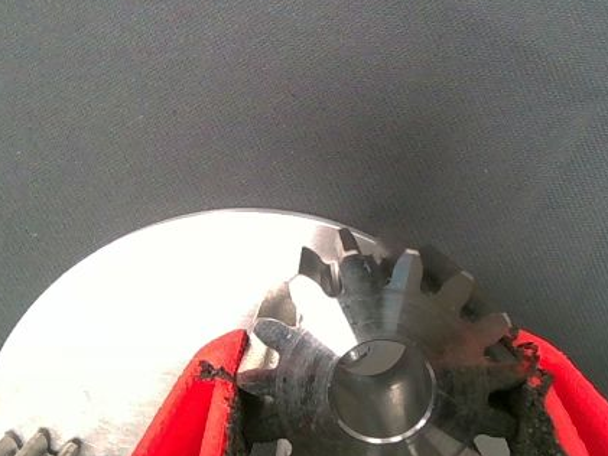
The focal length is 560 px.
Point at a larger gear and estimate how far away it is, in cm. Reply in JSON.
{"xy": [379, 388], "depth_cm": 7.9}
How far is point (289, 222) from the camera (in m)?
0.131
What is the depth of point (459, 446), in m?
0.079
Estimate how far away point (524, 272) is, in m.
0.140
